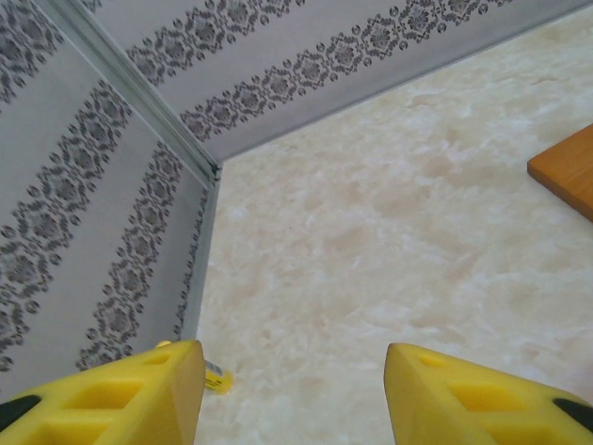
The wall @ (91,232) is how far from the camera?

approximately 476 mm

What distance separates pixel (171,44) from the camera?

approximately 582 mm

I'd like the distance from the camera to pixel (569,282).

approximately 326 mm

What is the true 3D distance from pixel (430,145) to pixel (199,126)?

approximately 422 mm

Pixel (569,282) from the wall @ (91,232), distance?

approximately 531 mm

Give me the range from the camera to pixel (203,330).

approximately 486 mm

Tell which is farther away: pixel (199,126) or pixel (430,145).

pixel (199,126)

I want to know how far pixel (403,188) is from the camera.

approximately 474 mm

